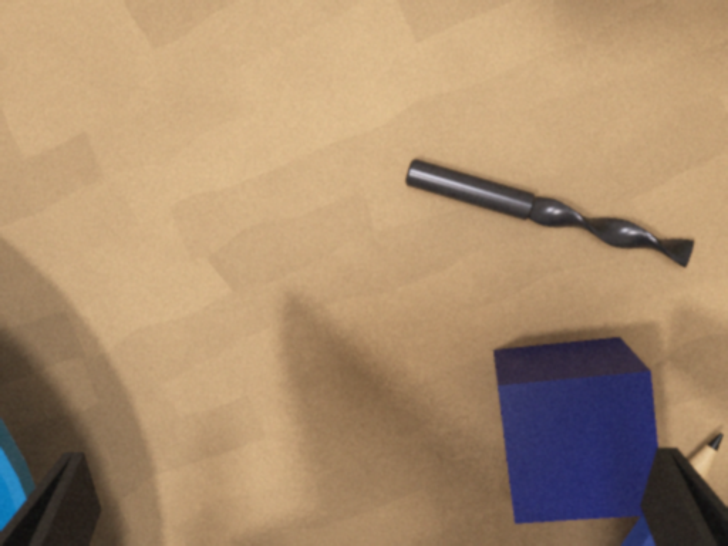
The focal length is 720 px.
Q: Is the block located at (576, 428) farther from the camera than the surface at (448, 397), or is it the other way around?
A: The surface at (448, 397).
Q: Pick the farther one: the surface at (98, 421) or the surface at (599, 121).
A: The surface at (98, 421).
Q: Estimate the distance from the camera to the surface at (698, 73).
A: About 6.2 inches.
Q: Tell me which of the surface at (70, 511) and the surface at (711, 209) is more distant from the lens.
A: The surface at (711, 209).
